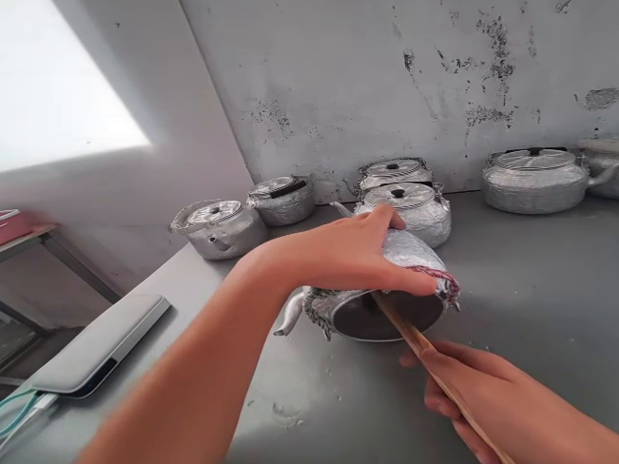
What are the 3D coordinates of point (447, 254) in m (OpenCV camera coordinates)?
(0.206, 0.044, 0.439)

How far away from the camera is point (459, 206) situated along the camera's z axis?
56.5 centimetres

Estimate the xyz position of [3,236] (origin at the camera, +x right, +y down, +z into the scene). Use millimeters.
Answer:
(-983, 18, 993)

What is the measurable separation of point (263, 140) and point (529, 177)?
51.6 centimetres

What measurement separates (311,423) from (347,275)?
0.639 feet

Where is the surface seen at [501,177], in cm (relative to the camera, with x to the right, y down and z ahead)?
(30.9, -11.5, 45.6)

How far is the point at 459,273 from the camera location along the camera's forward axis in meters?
0.39

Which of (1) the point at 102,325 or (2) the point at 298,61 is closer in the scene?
(1) the point at 102,325

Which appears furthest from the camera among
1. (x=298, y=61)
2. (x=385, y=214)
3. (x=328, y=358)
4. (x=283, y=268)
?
(x=298, y=61)

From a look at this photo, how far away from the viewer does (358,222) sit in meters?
0.25

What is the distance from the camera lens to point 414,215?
15.90 inches

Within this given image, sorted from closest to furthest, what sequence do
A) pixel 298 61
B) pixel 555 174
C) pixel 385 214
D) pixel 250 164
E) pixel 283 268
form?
1. pixel 283 268
2. pixel 385 214
3. pixel 555 174
4. pixel 298 61
5. pixel 250 164

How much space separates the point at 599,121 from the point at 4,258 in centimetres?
162.2

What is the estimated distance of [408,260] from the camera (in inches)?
10.03

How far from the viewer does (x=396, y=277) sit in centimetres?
19.8

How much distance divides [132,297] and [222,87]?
543 millimetres

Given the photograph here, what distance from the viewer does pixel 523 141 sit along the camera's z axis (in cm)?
54.1

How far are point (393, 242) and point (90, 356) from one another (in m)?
0.40

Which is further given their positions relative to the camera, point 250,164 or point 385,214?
point 250,164

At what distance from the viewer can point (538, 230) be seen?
1.424 feet

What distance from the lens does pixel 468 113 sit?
0.52m

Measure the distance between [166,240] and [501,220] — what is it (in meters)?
1.01
